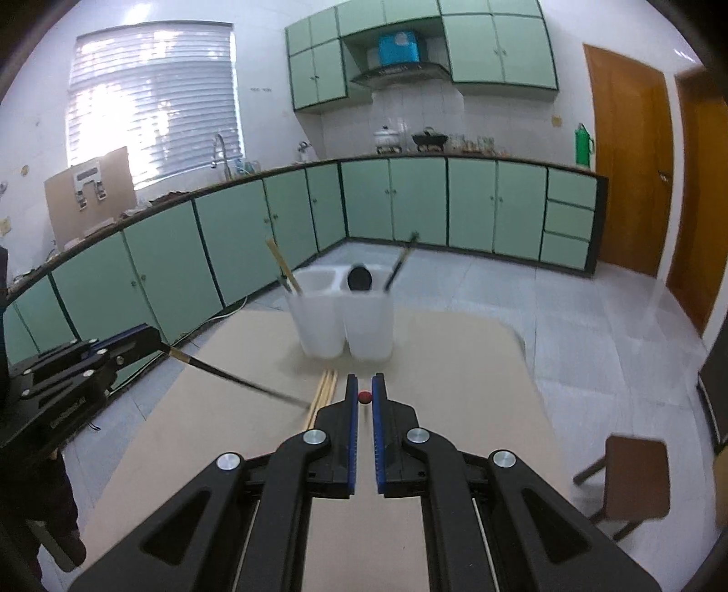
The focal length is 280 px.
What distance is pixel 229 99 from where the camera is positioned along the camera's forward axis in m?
1.600

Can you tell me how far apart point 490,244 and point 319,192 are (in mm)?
1383

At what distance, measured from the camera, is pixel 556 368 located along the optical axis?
96.9 cm

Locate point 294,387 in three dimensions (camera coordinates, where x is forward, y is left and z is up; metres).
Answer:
(0.380, 0.099, -0.112)

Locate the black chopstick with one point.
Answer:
(237, 380)

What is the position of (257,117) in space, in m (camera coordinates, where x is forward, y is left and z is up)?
(1.893, 0.935, 1.678)

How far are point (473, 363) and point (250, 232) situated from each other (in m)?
1.579

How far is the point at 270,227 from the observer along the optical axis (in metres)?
1.705

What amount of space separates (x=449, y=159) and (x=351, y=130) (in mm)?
1314

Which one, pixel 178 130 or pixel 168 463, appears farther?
pixel 178 130

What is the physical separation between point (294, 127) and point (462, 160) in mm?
1690

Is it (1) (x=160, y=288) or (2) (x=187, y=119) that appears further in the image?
(2) (x=187, y=119)

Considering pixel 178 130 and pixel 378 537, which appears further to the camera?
pixel 178 130

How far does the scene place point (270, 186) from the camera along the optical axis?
5.300 feet

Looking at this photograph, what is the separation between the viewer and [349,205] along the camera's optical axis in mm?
2374

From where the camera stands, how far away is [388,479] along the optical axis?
0.217 ft

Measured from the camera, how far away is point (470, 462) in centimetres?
7.1

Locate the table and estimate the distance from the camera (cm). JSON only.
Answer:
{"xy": [455, 364], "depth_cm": 38.9}

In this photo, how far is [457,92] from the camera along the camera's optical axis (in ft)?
5.899
